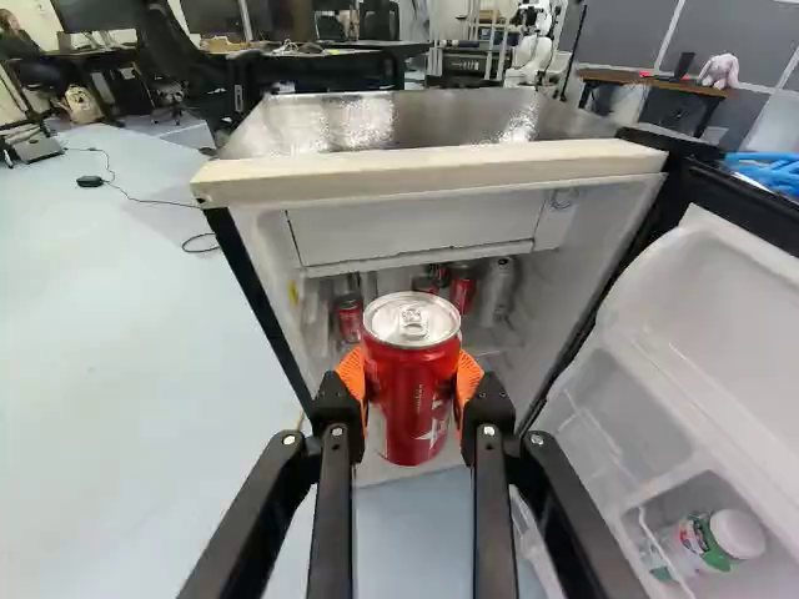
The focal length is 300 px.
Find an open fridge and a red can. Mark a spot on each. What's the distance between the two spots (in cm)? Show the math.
Open fridge: at (431, 171), depth ≈ 25.6 cm
Red can: at (412, 399), depth ≈ 17.5 cm
Difference across the image ≈ 17.3 cm
Depth difference = 25.6 − 17.5 = 8.1 cm
Distance = √(difference across the image² + depth difference²) = √(17.3² + 8.1²) = 19.1 cm
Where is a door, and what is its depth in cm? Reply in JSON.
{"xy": [738, 312], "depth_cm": 25.8}
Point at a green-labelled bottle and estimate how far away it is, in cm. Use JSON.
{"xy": [738, 535], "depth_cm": 25.6}
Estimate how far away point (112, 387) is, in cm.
98.0
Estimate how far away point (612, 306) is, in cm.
31.0
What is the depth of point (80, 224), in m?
1.80
